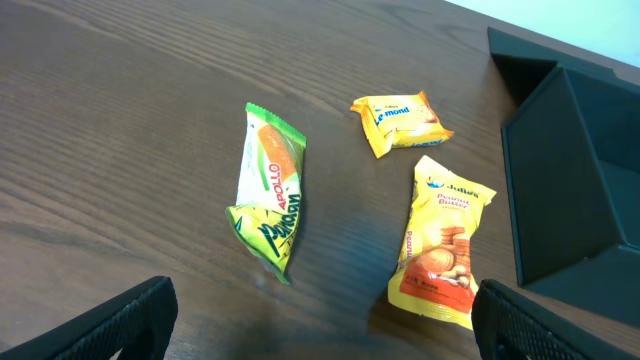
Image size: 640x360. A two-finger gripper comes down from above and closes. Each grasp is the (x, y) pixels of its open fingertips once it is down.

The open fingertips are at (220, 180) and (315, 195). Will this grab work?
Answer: Yes

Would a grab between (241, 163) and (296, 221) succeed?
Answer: No

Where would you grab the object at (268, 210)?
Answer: [[223, 186], [310, 195]]

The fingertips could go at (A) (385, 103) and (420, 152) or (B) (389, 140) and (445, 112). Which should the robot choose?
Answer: A

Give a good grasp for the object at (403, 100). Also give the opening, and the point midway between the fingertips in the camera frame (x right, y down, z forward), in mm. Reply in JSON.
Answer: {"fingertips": [[362, 138], [450, 141]], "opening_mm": 90, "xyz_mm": [78, -37, 297]}

